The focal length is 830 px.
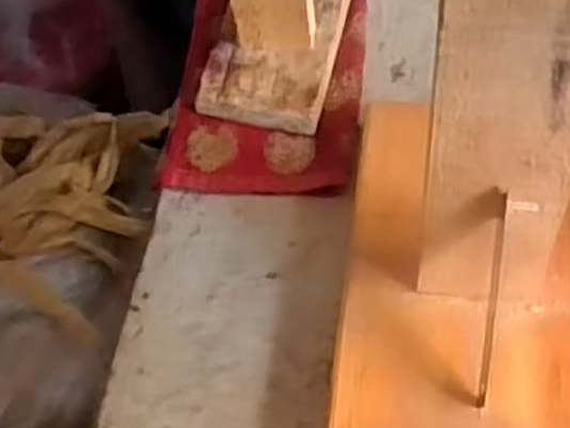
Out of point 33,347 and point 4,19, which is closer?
point 33,347

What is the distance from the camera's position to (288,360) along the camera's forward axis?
0.413 metres

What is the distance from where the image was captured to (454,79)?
0.937ft

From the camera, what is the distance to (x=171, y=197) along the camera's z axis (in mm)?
483

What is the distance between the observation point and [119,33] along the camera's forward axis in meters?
0.917

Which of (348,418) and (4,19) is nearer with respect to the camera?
(348,418)

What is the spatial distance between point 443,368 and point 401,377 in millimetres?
20

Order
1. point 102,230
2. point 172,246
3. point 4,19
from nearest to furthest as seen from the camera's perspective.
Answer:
1. point 172,246
2. point 102,230
3. point 4,19

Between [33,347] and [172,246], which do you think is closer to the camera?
[172,246]

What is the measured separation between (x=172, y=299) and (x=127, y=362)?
0.041 meters

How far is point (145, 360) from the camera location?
42.2 centimetres

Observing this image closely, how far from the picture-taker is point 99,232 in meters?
0.729

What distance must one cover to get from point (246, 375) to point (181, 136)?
0.160 metres

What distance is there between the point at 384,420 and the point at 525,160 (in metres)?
0.132

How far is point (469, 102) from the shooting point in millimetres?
295

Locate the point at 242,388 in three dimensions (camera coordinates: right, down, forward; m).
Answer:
(-0.021, 0.087, 0.409)

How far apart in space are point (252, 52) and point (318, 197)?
0.104 m

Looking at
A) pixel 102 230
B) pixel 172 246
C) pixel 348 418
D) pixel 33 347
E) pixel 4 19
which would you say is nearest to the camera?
pixel 348 418

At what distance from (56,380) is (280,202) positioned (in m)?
0.295

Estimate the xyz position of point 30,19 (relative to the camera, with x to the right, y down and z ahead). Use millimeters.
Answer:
(-286, -216, 997)

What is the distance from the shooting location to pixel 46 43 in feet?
3.330

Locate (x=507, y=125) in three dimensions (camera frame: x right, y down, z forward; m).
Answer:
(0.081, -0.032, 0.301)

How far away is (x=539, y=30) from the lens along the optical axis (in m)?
0.264
